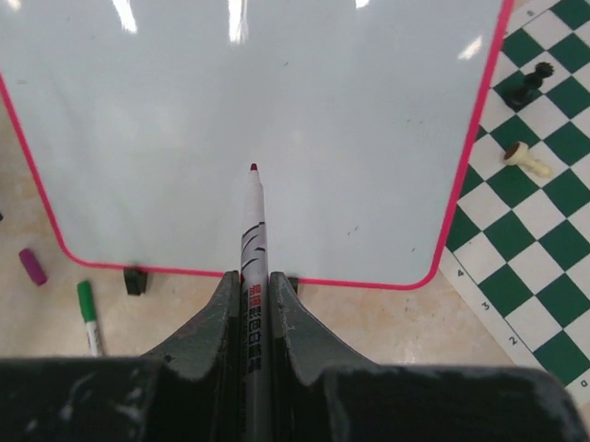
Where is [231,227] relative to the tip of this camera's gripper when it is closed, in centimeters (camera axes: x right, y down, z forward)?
(-4.1, -1.6, 19.5)

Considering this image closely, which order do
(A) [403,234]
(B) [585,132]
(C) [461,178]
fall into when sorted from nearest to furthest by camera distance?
(C) [461,178]
(A) [403,234]
(B) [585,132]

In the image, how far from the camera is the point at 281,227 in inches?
13.34

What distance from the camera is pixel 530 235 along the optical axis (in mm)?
396

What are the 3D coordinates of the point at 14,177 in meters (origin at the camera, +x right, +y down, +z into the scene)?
(-0.316, -0.049, 0.426)

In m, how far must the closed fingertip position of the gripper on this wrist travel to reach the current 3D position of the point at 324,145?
0.170

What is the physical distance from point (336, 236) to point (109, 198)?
0.648 ft

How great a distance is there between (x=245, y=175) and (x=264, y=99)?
62mm

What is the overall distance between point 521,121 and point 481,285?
0.178m

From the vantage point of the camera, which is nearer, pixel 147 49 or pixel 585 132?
pixel 147 49

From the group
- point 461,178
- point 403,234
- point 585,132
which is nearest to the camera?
point 461,178

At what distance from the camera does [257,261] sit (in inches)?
5.25

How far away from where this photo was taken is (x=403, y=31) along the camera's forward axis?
251mm

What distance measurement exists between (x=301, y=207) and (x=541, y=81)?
0.263m

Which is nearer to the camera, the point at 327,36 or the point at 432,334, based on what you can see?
the point at 327,36

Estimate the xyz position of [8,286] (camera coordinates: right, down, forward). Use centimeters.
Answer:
(-30.2, 7.0, 39.8)

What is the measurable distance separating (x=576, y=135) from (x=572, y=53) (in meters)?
0.095

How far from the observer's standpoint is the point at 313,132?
29.1cm

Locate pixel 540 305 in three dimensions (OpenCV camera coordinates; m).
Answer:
(0.227, 0.078, 0.381)

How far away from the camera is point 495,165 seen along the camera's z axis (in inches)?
16.28

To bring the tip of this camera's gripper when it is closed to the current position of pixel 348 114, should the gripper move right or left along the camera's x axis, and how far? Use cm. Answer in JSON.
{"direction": "right", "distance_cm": 5.0}

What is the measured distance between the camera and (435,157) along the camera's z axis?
29.5cm

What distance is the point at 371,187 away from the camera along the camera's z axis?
31.2 centimetres

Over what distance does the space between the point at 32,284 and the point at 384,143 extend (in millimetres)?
376

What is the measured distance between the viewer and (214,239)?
1.153ft

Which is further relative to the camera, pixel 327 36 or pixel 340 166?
pixel 340 166

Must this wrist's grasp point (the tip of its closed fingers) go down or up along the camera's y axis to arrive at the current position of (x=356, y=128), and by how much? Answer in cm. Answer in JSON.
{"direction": "up", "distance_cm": 8.7}
